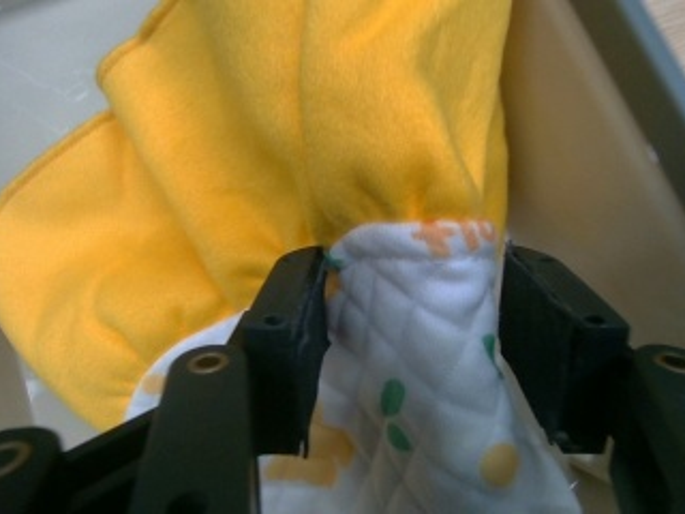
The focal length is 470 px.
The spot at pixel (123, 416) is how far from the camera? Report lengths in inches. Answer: About 5.2 in
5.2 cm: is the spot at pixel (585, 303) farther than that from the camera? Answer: Yep
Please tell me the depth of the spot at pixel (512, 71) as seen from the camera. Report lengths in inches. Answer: About 4.7 in
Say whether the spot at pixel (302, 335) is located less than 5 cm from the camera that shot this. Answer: Nope
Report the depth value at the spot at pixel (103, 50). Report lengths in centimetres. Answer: About 18.8 cm
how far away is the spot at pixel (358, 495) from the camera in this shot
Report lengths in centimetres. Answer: About 11.0 cm
